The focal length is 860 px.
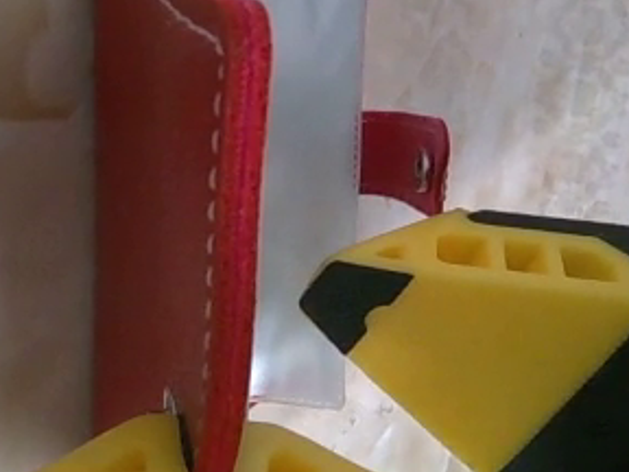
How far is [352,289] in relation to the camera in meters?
0.171

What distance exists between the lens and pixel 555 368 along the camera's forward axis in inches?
6.94

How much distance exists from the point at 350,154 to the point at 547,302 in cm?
5.7

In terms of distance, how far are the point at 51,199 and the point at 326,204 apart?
7.6 centimetres

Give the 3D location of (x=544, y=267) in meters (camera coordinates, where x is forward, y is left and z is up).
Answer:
(0.173, -0.044, -0.006)

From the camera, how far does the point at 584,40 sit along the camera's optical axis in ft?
1.332

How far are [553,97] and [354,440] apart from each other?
18.8 cm

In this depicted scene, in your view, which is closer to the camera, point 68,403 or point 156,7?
point 156,7

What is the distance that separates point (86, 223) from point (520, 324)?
0.084 metres

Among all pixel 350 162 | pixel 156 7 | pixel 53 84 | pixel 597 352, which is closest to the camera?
pixel 156 7

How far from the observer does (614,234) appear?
0.605 feet

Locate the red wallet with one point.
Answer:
(162, 193)

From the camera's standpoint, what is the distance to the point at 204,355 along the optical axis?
84 mm

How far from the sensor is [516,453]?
191 millimetres

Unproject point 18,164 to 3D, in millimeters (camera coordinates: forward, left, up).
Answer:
(127, 45, 11)

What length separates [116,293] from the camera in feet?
0.455

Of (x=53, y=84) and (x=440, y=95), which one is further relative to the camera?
(x=440, y=95)

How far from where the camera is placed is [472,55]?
0.286 meters
